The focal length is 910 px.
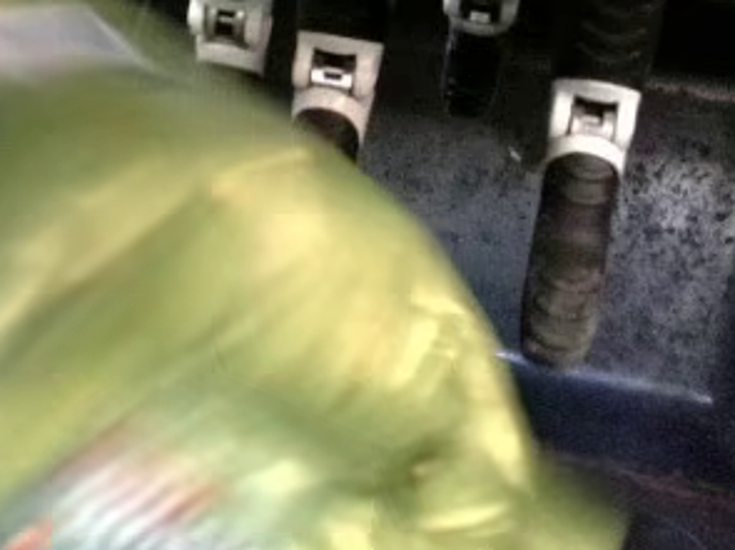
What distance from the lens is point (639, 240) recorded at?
32.6cm

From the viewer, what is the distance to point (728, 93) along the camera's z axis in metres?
0.317

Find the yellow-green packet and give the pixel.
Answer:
(222, 372)

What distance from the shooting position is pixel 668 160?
325mm

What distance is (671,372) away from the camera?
316 millimetres

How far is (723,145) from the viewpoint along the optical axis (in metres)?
0.318

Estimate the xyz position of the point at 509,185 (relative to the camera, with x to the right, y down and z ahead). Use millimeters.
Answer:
(53, -33, 341)

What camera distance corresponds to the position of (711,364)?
0.310 meters

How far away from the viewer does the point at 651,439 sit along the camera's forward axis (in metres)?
0.306

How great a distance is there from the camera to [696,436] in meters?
0.303
